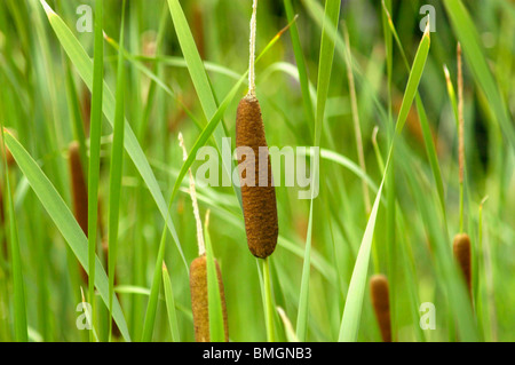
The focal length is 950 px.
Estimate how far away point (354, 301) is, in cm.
89.6
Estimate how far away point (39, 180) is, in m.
0.924
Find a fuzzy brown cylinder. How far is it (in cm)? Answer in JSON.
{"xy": [256, 192], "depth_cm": 87.1}
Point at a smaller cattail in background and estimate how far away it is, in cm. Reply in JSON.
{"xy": [201, 272], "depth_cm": 91.3}
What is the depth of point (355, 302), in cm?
89.5
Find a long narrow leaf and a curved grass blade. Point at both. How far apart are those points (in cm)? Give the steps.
Long narrow leaf: at (63, 222), depth ≈ 92.6 cm
Curved grass blade: at (369, 232), depth ≈ 90.1 cm
Difference in the image plane ≈ 29.5 cm
Depth difference = 92.6 − 90.1 = 2.5 cm
Distance = √(difference in the image plane² + depth difference²) = √(29.5² + 2.5²) = 29.6 cm
